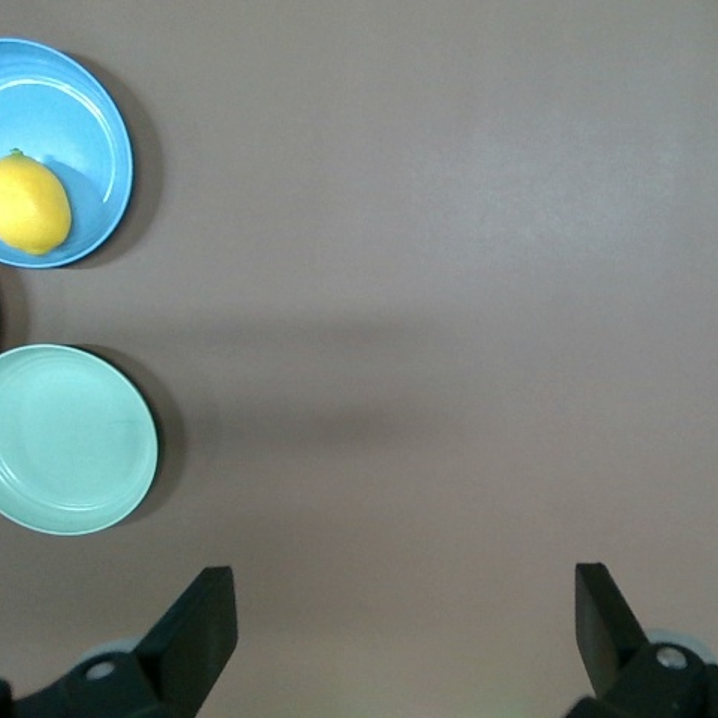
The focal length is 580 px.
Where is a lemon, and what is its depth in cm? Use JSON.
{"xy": [27, 210], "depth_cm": 49.5}
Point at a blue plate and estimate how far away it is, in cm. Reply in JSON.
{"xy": [33, 100], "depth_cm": 53.0}
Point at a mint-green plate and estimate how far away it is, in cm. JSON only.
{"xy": [60, 440], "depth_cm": 59.0}
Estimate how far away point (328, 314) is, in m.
0.571
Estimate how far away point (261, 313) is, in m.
0.572
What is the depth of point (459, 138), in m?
0.542
